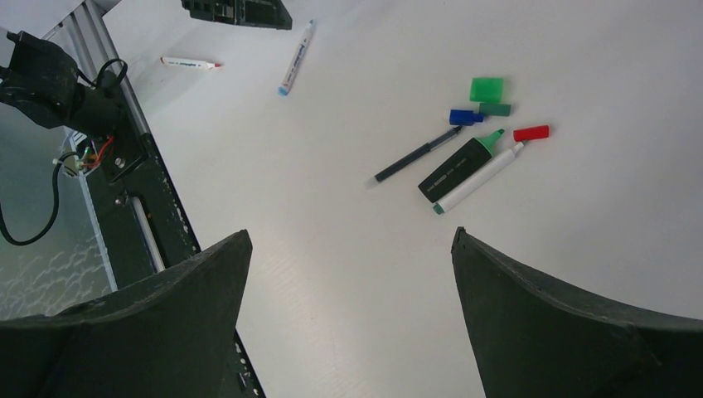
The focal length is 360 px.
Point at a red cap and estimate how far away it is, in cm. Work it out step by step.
Pixel: (533, 133)
Edge pixels: (514, 136), (548, 131)
Size in pixels = sqrt((548 - 514)^2 + (136 - 131)^2) = 34 px
Real size ≈ 3.1 cm
Depth = focal length * real size / size in pixels = 360 * 3.1 / 34 = 32.8 cm
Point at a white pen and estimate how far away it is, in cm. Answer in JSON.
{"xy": [293, 68], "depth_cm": 45.9}
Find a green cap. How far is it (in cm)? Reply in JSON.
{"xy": [489, 140], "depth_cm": 34.8}
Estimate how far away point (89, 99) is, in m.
0.478
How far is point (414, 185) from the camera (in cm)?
37.0
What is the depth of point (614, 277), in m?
0.295
